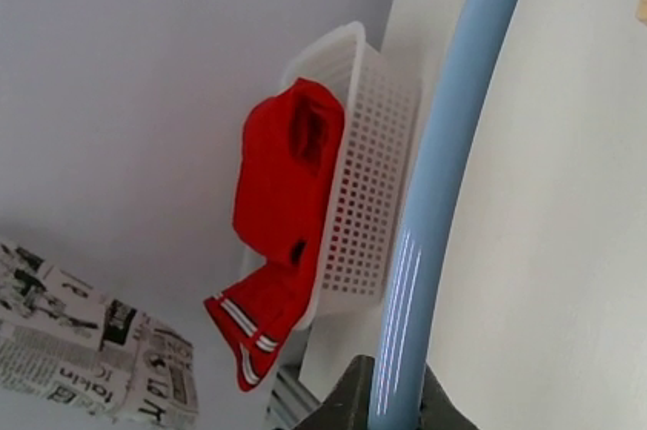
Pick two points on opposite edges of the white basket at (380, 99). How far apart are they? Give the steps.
Physical span ≈ 31.5 cm
Edges: (346, 25), (363, 307)
Span in the image = √((363 - 346)² + (307 - 25)²) = 283 px
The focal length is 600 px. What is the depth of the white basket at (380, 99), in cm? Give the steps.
Depth = focal length · physical span / span in the image = 600 · 31.5 / 283 = 66.8 cm
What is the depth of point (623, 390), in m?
0.422
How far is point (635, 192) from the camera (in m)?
0.440
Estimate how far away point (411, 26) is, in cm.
76.5
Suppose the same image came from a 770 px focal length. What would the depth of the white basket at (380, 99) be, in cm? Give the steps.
Depth = focal length · physical span / span in the image = 770 · 31.5 / 283 = 85.7 cm
